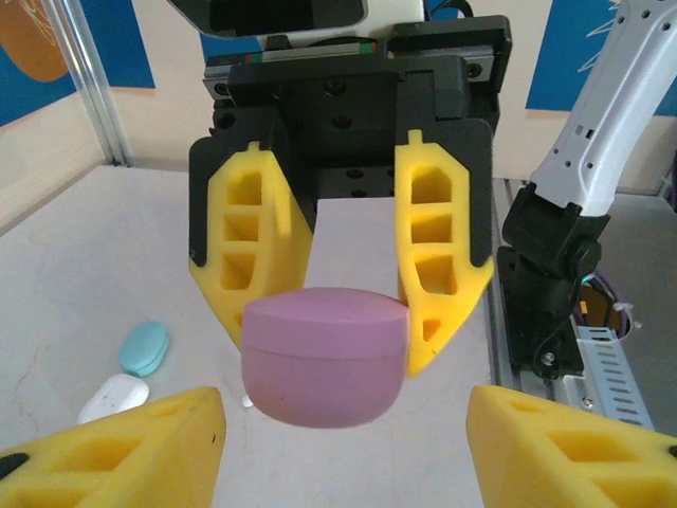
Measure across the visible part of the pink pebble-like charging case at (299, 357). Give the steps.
True size ≈ 3.6 cm
Opposite edges: (241, 357), (405, 357)
Size in the image = 405 - 241 = 164 px
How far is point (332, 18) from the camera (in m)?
0.109
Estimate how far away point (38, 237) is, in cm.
61.8
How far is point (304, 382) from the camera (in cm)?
8.2
